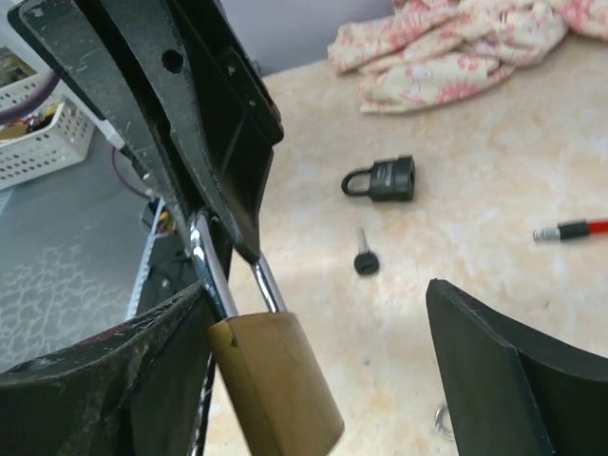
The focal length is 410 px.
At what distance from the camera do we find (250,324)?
0.133 metres

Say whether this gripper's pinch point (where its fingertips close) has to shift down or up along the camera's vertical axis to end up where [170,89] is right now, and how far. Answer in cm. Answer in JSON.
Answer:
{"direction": "up", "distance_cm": 7.3}

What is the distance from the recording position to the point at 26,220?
0.721 m

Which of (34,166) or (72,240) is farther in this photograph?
(34,166)

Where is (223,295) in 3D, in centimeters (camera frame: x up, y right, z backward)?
(-2.3, -2.7, -14.1)

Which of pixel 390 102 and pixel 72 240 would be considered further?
pixel 72 240

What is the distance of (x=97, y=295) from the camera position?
0.563 metres

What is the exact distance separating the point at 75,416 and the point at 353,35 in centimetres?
67.9

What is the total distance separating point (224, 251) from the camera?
0.152 meters

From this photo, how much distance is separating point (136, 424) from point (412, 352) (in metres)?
0.332

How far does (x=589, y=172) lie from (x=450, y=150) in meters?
0.152

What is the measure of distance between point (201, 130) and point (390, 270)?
317mm

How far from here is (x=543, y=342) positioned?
8.4cm

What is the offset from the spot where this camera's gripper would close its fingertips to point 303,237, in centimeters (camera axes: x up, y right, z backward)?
(0.9, -0.8, -35.3)

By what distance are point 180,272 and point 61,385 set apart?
48.5 centimetres

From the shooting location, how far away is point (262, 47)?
2.423 ft

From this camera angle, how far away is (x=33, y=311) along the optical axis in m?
0.590

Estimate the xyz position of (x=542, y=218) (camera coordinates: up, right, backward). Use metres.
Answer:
(0.009, 0.246, -0.402)

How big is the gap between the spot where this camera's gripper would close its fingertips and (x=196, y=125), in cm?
7.6

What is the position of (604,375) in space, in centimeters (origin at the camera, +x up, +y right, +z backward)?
(-2.3, 4.6, -5.9)

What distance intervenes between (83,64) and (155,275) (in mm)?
418

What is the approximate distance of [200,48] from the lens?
0.172m

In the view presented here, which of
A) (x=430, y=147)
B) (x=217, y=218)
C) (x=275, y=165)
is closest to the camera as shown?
(x=217, y=218)

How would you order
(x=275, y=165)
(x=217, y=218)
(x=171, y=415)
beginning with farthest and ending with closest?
(x=275, y=165) → (x=217, y=218) → (x=171, y=415)

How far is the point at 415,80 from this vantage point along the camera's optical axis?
0.522 meters

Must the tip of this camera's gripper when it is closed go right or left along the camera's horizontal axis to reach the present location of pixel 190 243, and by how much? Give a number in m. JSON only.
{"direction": "left", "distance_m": 0.048}

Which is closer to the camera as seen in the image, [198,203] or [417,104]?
[198,203]
